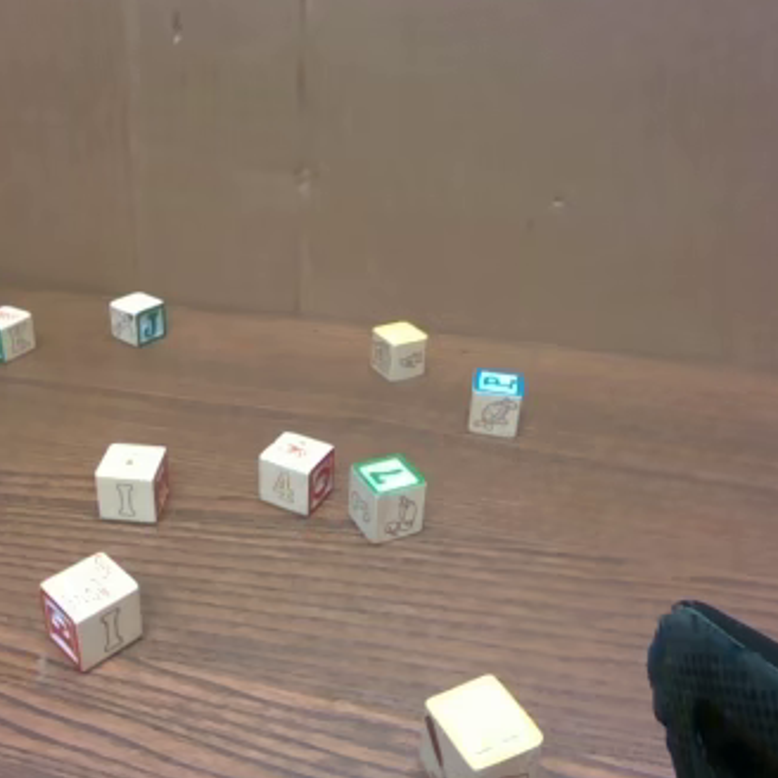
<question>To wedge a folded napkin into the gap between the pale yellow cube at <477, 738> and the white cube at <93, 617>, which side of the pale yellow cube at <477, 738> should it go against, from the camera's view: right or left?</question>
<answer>left</answer>
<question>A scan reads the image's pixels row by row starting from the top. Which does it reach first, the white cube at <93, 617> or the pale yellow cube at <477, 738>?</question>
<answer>the white cube</answer>
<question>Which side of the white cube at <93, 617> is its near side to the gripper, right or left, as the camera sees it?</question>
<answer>right</answer>
